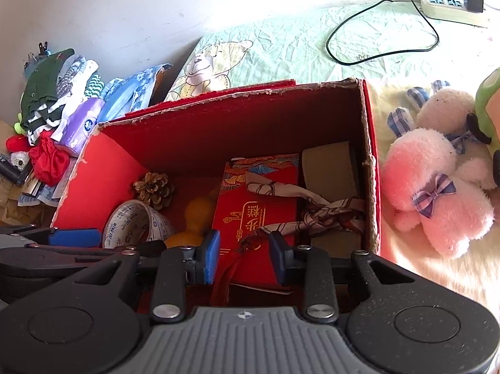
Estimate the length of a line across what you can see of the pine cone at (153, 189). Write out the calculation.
Actual size ≈ 4.6 cm
Edges: (144, 175), (165, 207)
Size in pixels = √((165 − 144)² + (207 − 175)²) = 38 px
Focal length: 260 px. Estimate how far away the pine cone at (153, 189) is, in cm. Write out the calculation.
Depth = focal length × actual size ÷ size in pixels = 260 × 4.6 ÷ 38 = 31.5 cm
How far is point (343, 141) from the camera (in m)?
0.202
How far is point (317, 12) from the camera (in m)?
0.450
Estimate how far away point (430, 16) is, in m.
0.329
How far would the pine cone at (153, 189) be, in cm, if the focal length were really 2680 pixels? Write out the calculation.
Depth = focal length × actual size ÷ size in pixels = 2680 × 4.6 ÷ 38 = 324.4 cm
